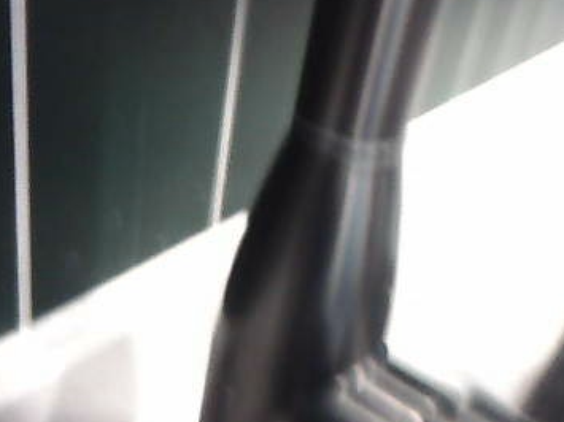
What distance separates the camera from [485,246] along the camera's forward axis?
15.80 inches

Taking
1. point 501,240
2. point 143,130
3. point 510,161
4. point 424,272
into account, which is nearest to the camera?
point 143,130

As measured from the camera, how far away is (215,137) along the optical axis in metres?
0.244

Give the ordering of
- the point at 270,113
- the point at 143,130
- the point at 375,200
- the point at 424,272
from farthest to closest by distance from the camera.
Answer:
1. the point at 424,272
2. the point at 270,113
3. the point at 143,130
4. the point at 375,200

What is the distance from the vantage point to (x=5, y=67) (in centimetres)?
16.9

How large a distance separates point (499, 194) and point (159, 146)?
30.1 cm

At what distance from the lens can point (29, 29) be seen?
17.0 cm

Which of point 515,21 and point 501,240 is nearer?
point 501,240

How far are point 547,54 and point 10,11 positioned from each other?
513 mm

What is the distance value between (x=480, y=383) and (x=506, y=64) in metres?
0.274

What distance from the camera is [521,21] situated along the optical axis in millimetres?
486

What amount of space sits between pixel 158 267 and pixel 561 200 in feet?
1.054

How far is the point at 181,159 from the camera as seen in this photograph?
0.766 feet

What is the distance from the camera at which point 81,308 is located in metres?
0.220

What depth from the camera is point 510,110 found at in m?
0.497

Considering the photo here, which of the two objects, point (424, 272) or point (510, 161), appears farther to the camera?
point (510, 161)

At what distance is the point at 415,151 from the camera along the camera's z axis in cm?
38.5

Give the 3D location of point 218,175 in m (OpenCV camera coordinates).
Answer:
(-0.022, -0.012, 0.254)

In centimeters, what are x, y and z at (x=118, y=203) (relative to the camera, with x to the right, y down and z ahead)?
(-4.7, -0.2, 21.7)

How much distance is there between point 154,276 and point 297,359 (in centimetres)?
10.3

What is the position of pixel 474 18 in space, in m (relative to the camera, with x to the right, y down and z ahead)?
(0.110, -0.111, 0.404)
